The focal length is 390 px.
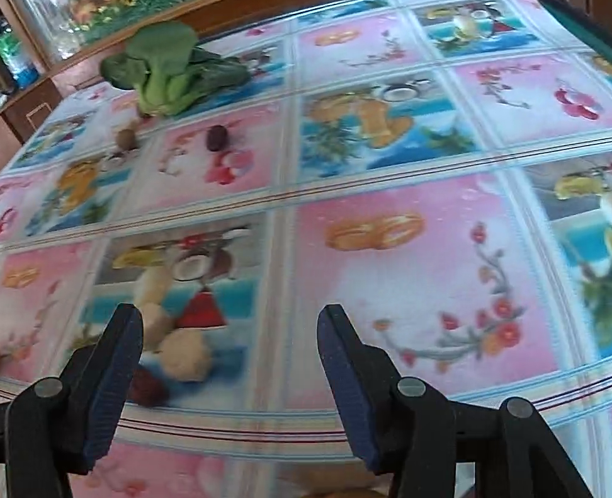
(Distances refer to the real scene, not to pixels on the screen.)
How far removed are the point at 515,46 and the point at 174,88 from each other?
0.361 metres

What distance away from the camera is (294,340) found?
18.1 centimetres

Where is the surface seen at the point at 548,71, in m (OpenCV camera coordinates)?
(0.226, -0.145, 0.270)

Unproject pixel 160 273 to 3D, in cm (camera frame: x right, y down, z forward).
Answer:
(-9.0, 1.6, 23.2)

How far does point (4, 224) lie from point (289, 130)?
337 mm

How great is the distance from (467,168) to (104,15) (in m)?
1.354

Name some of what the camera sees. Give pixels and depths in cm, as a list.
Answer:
- brown round fruit (128, 139): 35.6 cm
- green leafy vegetable (172, 69): 34.7 cm
- date (150, 387): 16.6 cm

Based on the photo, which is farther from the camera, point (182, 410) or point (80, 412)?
point (182, 410)

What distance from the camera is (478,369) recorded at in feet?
0.489

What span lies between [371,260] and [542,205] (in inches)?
4.17

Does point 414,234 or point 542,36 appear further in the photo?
point 542,36

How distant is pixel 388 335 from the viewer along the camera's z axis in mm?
171

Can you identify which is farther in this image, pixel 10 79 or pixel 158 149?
pixel 10 79

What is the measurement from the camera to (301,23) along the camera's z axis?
1.449 feet

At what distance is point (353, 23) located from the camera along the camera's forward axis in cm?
40.9

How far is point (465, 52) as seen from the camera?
32.1 cm

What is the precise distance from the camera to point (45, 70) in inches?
43.78

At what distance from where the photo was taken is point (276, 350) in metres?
0.180
